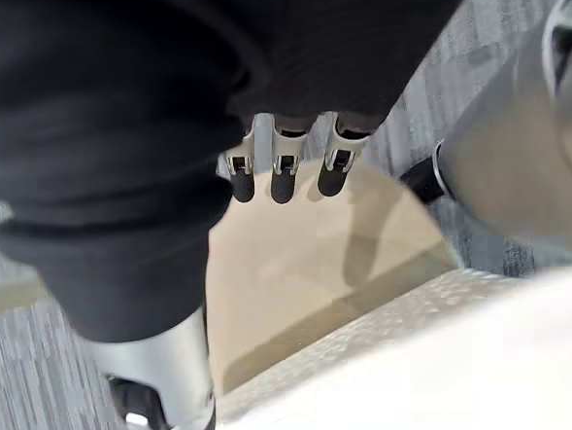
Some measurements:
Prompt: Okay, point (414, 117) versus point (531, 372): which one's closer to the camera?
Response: Point (531, 372)

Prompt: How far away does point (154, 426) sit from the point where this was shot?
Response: 69 millimeters

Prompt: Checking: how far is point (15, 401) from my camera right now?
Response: 1013 millimeters

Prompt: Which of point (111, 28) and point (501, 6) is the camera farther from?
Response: Point (501, 6)

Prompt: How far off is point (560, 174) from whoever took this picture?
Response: 192 millimeters

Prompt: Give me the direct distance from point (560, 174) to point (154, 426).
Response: 255 millimeters

